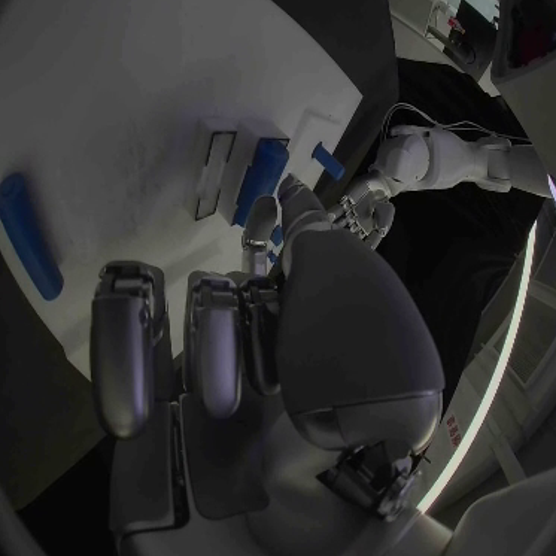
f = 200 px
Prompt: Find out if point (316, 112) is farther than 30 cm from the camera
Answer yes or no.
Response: No

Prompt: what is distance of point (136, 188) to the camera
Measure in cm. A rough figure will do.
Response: The depth is 9 cm.

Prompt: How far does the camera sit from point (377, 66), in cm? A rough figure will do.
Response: It's 21 cm away.

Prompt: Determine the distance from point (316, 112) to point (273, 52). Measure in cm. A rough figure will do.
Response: Approximately 10 cm.

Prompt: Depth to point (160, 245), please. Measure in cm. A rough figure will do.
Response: That's 13 cm.

